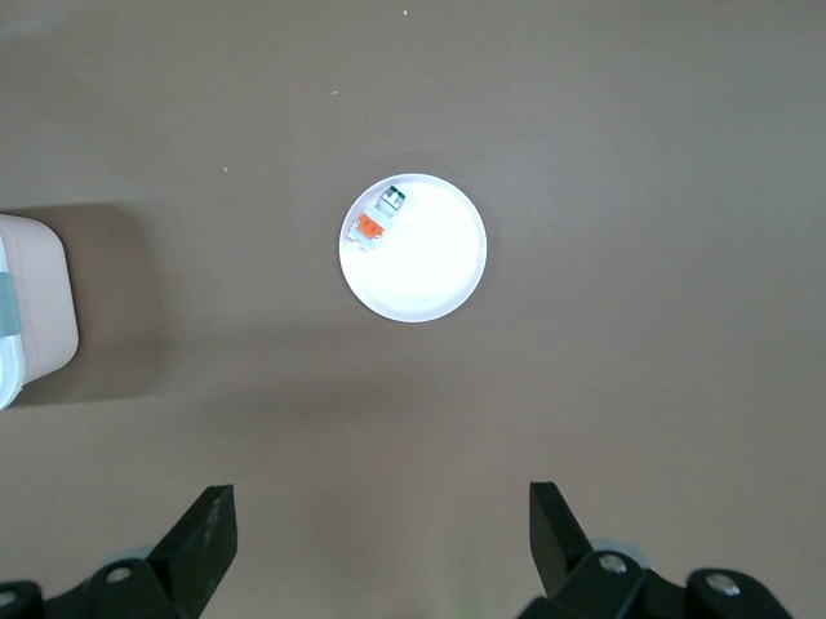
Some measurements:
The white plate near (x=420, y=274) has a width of 18.3 centimetres.
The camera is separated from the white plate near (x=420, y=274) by 64.1 centimetres.
